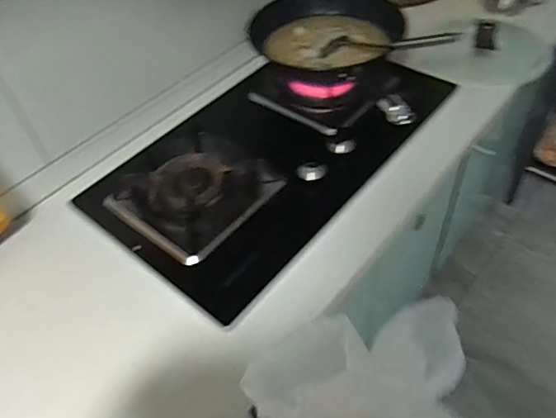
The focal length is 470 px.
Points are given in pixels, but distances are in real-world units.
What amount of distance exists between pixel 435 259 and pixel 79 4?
1.170 meters

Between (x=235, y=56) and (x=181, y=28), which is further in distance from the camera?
(x=235, y=56)

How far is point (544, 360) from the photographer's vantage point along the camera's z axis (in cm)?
141.4

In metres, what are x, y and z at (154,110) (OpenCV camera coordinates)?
(-0.268, -0.214, 1.024)

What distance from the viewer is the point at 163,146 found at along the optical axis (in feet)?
3.104

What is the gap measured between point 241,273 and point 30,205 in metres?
0.457

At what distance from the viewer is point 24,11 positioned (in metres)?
0.722

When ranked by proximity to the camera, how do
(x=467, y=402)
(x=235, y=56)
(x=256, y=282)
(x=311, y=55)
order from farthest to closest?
1. (x=467, y=402)
2. (x=235, y=56)
3. (x=311, y=55)
4. (x=256, y=282)

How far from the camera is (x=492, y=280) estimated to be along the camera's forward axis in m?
1.561

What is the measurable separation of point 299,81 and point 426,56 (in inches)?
13.01

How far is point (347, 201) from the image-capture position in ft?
2.792

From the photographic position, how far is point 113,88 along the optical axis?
93.0 cm

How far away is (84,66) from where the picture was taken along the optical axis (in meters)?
0.861

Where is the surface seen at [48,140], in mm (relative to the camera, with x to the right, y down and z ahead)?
(-429, -127, 878)

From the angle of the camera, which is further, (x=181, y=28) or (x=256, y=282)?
(x=181, y=28)

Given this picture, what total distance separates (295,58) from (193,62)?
0.251 metres

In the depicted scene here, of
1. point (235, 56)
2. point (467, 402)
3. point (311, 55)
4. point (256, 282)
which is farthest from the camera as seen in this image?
point (467, 402)

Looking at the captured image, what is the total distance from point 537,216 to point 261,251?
4.252 feet

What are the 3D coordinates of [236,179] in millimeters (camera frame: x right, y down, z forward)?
(-74, -52, 841)

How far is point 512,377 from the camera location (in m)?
1.448

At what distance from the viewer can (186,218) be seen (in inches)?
32.17

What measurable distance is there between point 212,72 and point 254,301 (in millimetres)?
624
